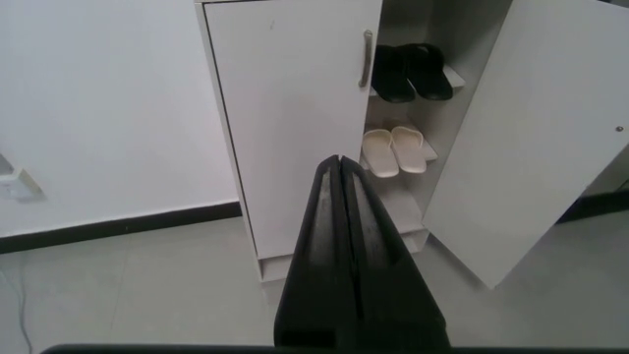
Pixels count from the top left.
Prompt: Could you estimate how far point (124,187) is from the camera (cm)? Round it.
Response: 83 cm

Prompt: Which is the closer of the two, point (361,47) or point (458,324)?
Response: point (361,47)

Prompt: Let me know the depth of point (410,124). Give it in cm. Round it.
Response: 76 cm

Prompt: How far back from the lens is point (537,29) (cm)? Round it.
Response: 44 cm

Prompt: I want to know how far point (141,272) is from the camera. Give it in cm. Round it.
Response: 86 cm

